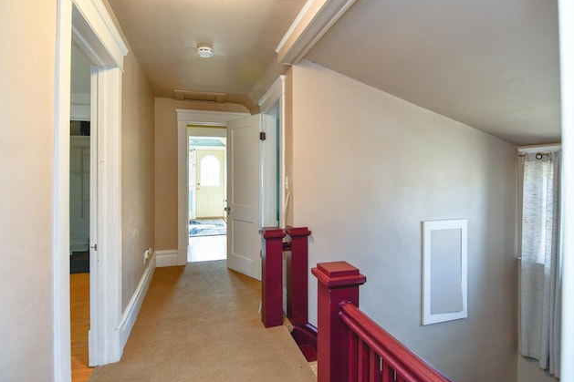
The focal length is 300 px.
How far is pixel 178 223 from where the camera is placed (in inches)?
168

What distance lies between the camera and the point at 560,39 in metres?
0.64

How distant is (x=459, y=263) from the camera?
10.1 feet

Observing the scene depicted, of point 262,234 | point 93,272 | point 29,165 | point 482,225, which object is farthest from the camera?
point 482,225

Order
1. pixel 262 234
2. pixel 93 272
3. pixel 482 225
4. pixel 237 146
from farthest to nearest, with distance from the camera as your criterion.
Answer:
pixel 237 146 > pixel 482 225 > pixel 262 234 > pixel 93 272

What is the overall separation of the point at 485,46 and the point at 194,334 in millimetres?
2763

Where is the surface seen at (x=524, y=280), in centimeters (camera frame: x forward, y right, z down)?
(316, 251, 95)

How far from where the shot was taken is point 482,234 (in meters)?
3.18

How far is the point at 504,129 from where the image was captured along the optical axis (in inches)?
112

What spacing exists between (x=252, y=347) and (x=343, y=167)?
5.25 ft

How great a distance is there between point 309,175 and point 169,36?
1.52 metres

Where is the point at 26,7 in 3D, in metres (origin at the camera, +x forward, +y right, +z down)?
(0.98, -0.85, -0.60)

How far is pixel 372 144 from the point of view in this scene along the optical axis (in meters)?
2.73

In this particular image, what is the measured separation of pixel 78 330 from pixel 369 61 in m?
3.12

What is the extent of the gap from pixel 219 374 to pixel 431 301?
7.03 feet

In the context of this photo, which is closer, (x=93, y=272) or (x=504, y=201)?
(x=93, y=272)

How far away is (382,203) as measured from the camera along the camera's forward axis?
2.76 metres

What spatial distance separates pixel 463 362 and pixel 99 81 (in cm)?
409

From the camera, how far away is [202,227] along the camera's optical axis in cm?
781

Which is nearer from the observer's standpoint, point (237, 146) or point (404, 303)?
point (404, 303)

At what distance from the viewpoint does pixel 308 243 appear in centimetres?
250

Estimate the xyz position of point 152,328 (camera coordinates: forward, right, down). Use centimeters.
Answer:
(241, -108, 111)

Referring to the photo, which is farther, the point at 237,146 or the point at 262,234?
the point at 237,146
